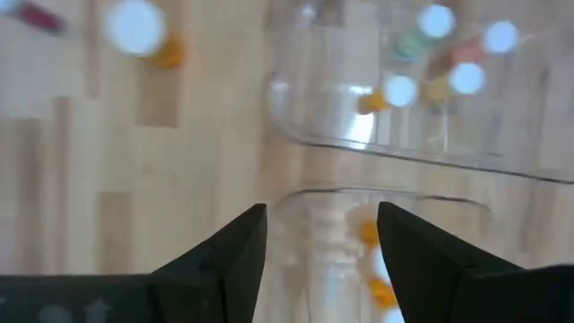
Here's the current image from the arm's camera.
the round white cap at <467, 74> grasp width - 2.9 cm.
